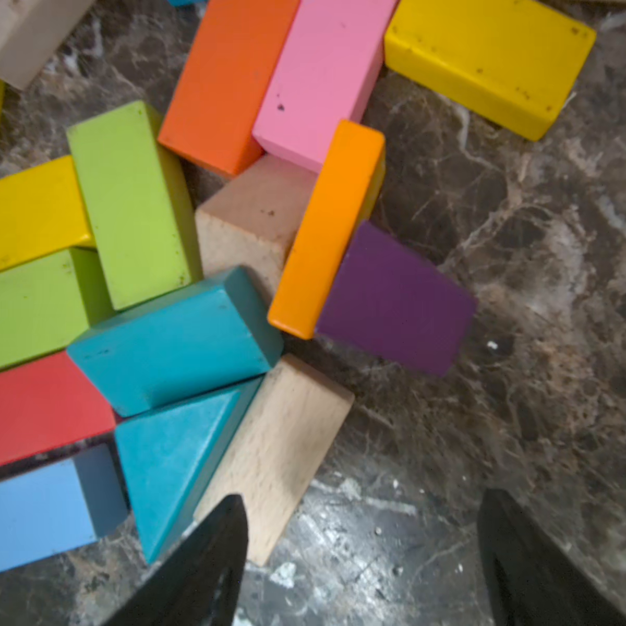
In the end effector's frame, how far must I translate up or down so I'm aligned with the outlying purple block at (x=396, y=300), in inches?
1.8 in up
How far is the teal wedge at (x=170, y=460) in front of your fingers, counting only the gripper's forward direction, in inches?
0.5 in
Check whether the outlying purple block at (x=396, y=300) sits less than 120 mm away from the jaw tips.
Yep
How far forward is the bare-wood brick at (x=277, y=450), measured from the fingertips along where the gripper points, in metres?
0.022 m
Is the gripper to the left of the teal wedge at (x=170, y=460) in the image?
Nope
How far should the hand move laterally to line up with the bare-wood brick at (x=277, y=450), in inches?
1.2 in left
